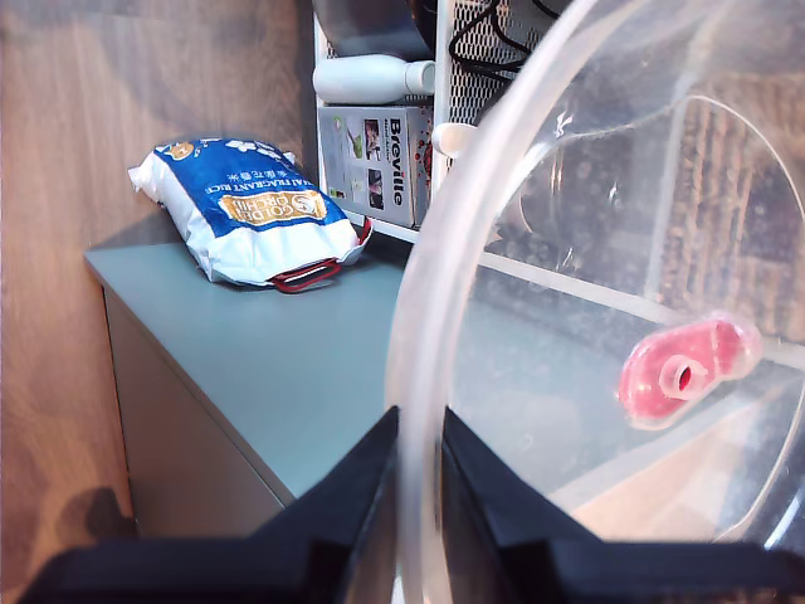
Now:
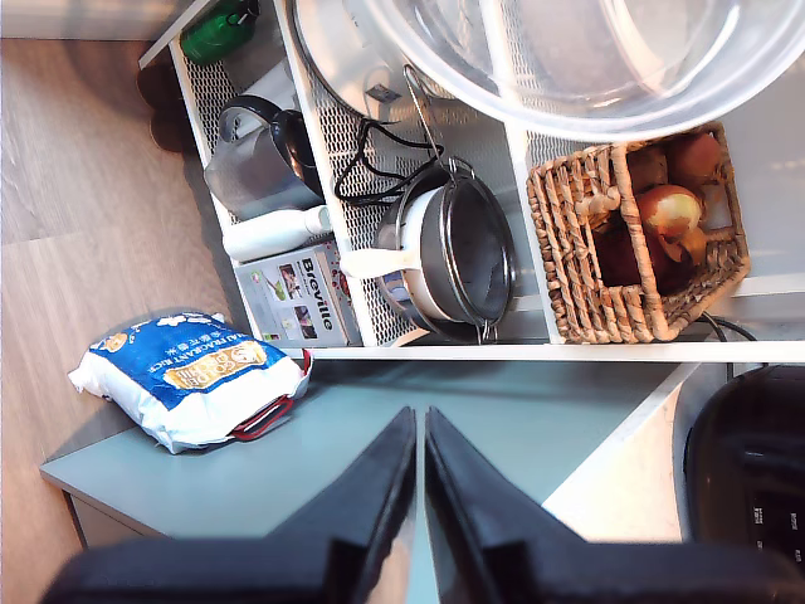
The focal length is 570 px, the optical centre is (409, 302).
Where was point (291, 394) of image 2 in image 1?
[340, 259]
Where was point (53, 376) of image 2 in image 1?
[113, 167]
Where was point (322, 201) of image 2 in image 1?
[431, 56]
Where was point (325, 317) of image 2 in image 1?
[397, 190]
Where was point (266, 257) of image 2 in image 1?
[353, 105]
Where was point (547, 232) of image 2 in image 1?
[695, 164]
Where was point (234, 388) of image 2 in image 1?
[286, 235]
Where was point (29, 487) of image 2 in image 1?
[70, 269]
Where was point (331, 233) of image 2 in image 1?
[431, 97]
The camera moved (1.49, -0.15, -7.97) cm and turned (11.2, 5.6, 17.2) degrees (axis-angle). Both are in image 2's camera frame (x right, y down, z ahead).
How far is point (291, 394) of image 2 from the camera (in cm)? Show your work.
In image 1: (340, 259)
Lens distortion: small
Without the rotation = (340, 259) rotated by (-11.2, -5.6, -17.2) degrees = (289, 401)
Parallax in y = 401 - 394 = 7 px, too small to triangulate
Estimated depth ≈ 93.7 cm
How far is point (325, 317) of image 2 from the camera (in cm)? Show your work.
In image 1: (397, 190)
Lens distortion: small
Without the rotation = (397, 190) rotated by (-11.2, -5.6, -17.2) degrees = (326, 318)
Parallax in x = 326 - 325 = 1 px, too small to triangulate
Estimated depth ≈ 96.3 cm
